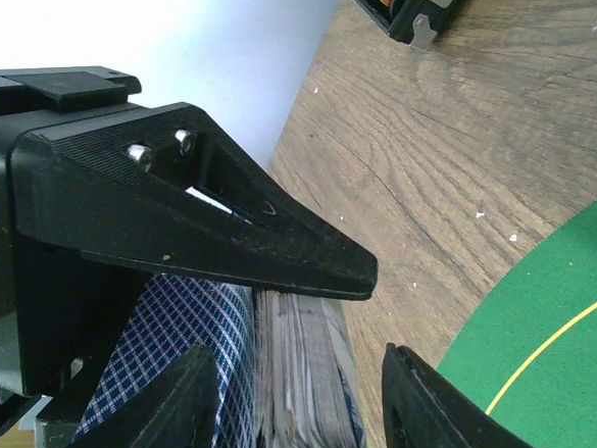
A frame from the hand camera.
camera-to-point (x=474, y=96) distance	249 mm
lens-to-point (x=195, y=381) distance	82 mm
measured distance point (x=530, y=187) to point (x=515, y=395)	102 mm
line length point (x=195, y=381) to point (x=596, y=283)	168 mm
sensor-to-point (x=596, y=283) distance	165 mm
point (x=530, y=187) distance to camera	202 mm
